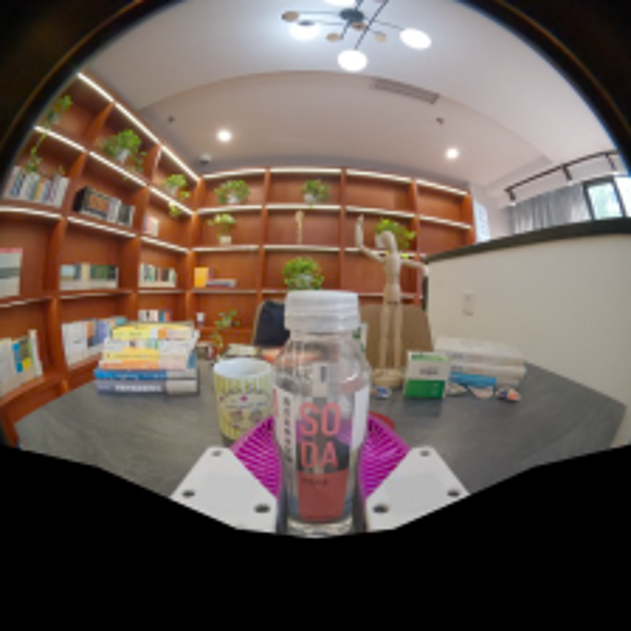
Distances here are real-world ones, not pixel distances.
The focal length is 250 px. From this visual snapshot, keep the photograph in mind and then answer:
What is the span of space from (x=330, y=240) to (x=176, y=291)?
1721 mm

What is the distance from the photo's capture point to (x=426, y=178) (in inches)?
99.06

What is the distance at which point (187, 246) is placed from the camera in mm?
2299

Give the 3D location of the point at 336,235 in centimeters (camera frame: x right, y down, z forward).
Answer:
(20.8, -84.5, 253.8)

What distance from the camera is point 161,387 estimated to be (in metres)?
0.376

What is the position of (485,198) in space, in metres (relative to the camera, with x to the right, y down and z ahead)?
(2.224, -1.524, 2.379)

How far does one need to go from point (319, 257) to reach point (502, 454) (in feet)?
8.234

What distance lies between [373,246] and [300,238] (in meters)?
0.789

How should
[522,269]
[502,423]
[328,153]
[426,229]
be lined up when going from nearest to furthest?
[502,423]
[522,269]
[328,153]
[426,229]

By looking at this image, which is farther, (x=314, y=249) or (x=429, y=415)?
(x=314, y=249)

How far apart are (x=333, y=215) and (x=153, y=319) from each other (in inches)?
83.44

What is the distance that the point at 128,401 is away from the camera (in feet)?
1.031

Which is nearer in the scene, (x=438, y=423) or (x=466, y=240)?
(x=438, y=423)

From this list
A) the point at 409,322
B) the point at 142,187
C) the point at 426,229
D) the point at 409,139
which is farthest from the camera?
the point at 426,229

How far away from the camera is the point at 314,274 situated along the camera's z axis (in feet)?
7.892

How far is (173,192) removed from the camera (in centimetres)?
185.4

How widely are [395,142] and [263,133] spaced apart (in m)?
1.319

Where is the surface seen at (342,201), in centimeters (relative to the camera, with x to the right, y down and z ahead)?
(26.2, -117.5, 236.9)

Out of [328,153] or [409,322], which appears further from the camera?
[328,153]

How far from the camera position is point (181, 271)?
2413mm

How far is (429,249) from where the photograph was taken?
2565mm

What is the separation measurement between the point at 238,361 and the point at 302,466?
262 mm

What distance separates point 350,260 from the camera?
8.453ft
